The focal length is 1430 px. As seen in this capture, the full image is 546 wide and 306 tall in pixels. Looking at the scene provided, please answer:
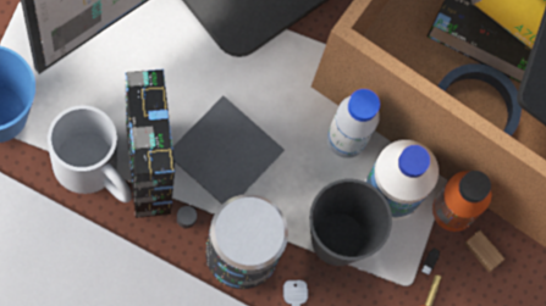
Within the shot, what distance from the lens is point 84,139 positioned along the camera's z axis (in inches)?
58.27

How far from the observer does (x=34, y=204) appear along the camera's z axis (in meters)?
2.171

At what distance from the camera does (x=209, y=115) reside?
1498 mm

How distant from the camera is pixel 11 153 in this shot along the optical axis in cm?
147.6

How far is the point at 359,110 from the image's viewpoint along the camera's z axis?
1389 millimetres

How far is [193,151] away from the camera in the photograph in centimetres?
148.6

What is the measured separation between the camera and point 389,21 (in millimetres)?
1548

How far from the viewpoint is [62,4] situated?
1.272m
